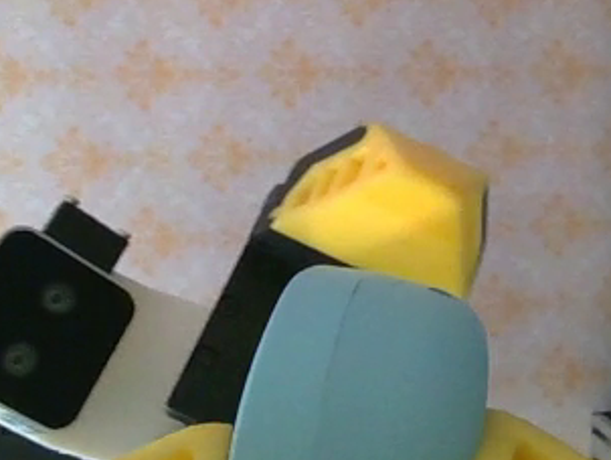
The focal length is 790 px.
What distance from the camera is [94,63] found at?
672 millimetres

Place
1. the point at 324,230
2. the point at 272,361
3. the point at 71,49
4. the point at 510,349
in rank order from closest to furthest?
the point at 272,361
the point at 324,230
the point at 71,49
the point at 510,349

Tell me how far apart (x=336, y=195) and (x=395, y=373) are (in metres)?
0.101

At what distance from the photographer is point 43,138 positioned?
0.677m

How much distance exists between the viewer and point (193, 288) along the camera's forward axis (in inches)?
27.72

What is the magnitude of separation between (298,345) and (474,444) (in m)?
0.021

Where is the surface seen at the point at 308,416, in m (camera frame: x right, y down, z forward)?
(0.000, 0.019, 0.081)

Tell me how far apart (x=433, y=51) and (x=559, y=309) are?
267 mm

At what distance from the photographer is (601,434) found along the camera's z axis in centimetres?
72.9

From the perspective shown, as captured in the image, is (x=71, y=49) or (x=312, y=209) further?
(x=71, y=49)

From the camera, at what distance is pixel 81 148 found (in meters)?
0.681

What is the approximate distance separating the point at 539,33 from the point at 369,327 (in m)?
0.674

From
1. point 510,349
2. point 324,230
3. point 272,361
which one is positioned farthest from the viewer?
point 510,349

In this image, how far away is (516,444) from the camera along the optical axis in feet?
0.279

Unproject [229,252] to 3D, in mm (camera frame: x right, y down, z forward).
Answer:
(-65, 19, 702)

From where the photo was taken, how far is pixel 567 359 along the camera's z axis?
74.2 centimetres

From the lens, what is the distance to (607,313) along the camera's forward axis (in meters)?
0.740

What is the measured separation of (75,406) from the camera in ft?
0.679

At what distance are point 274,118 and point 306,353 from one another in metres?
0.617

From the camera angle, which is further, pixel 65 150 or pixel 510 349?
pixel 510 349

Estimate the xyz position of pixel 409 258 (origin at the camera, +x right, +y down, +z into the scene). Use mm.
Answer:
(23, 6, 172)

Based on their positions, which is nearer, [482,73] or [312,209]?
[312,209]

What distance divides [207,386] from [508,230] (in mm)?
548
